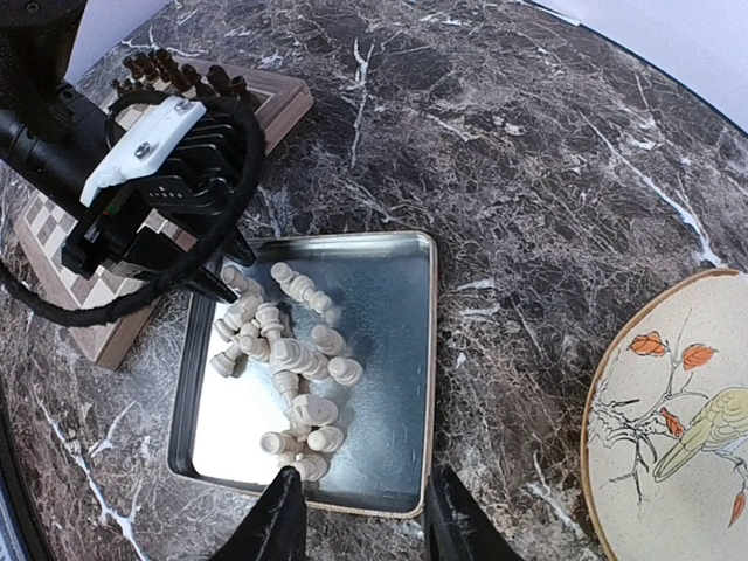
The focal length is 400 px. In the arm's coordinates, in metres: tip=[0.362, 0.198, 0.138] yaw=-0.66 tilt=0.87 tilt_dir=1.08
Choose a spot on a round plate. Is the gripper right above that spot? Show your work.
Round plate: pixel (666, 411)
Going straight down, the gripper lands at: (411, 461)
Offset right in the picture ≈ 0.150 m
Offset up in the picture ≈ 0.010 m
Picture right, in the arm's axes = (cos(yaw), sin(yaw)) = (cos(-0.66), sin(-0.66)) = (0.790, -0.613)
Picture up, in the arm's axes = (-sin(yaw), cos(yaw)) = (0.613, 0.790)
Move = offset right * picture right + offset up * picture up = 0.150 * (0.790, -0.613) + 0.010 * (0.613, 0.790) = (0.125, -0.084) m
Goal = tip + move = (0.362, 0.198) + (0.125, -0.084) = (0.487, 0.114) m
Distance to move = sqrt(0.125^2 + (-0.084)^2) = 0.151 m
Lined up (within 0.02 m)? 0.151 >= 0.02, so no
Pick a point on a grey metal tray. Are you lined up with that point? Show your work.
Grey metal tray: pixel (378, 275)
Going straight down, the gripper lands at: (411, 461)
Offset right in the picture ≈ -0.017 m
Offset up in the picture ≈ 0.115 m
Picture right, in the arm's axes = (cos(yaw), sin(yaw)) = (cos(-0.66), sin(-0.66)) = (0.790, -0.613)
Picture up, in the arm's axes = (-sin(yaw), cos(yaw)) = (0.613, 0.790)
Move = offset right * picture right + offset up * picture up = -0.017 * (0.790, -0.613) + 0.115 * (0.613, 0.790) = (0.057, 0.101) m
Goal = tip + move = (0.362, 0.198) + (0.057, 0.101) = (0.419, 0.299) m
Distance to move = sqrt(0.057^2 + 0.101^2) = 0.116 m
Lined up (within 0.02 m)? 0.116 >= 0.02, so no
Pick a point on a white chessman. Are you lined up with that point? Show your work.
White chessman: pixel (325, 441)
Going straight down, the gripper lands at: (411, 461)
Offset right in the picture ≈ -0.043 m
Offset up in the picture ≈ 0.012 m
Picture right, in the arm's axes = (cos(yaw), sin(yaw)) = (cos(-0.66), sin(-0.66)) = (0.790, -0.613)
Picture up, in the arm's axes = (-sin(yaw), cos(yaw)) = (0.613, 0.790)
Move = offset right * picture right + offset up * picture up = -0.043 * (0.790, -0.613) + 0.012 * (0.613, 0.790) = (-0.027, 0.036) m
Goal = tip + move = (0.362, 0.198) + (-0.027, 0.036) = (0.335, 0.234) m
Distance to move = sqrt((-0.027)^2 + 0.036^2) = 0.045 m
Lined up (within 0.02 m)? 0.045 >= 0.02, so no
